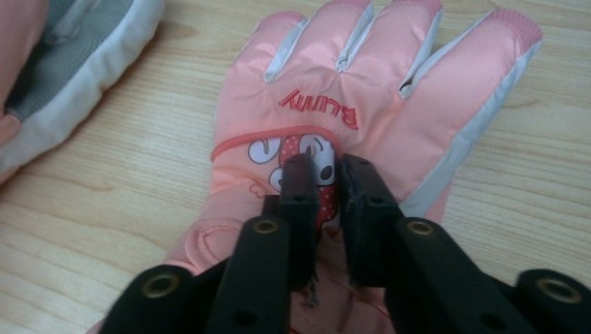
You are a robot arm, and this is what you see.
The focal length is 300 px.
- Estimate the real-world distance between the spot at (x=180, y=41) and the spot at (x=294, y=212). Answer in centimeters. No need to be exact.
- 14 centimeters.
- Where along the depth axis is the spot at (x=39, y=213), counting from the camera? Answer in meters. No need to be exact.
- 0.13 meters.
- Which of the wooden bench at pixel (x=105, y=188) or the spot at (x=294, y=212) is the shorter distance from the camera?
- The spot at (x=294, y=212).
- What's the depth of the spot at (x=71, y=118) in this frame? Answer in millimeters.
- 135 millimeters.
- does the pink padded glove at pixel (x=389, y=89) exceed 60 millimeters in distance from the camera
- Yes.
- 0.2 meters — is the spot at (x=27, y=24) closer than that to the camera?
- Yes.
